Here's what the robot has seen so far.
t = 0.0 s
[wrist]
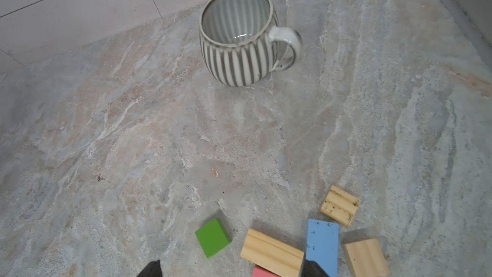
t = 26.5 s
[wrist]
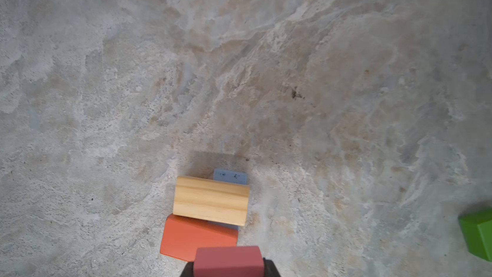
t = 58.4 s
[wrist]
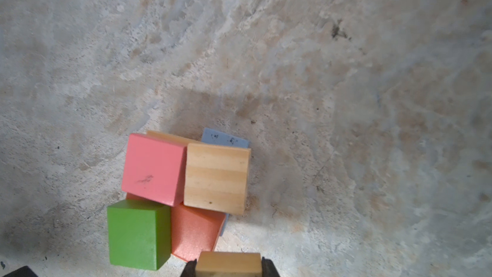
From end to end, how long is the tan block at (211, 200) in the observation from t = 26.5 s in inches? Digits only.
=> 2.3
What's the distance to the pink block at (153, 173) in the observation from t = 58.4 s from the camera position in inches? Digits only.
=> 4.0
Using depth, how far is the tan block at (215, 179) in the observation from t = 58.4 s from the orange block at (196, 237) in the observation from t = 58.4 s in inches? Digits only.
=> 1.5
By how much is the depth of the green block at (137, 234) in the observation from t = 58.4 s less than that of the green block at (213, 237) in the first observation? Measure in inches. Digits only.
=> 4.7
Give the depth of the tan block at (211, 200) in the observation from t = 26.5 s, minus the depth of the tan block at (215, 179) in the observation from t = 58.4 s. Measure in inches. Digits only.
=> 2.5
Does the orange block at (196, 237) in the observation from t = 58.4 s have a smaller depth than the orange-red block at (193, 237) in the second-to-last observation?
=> Yes.
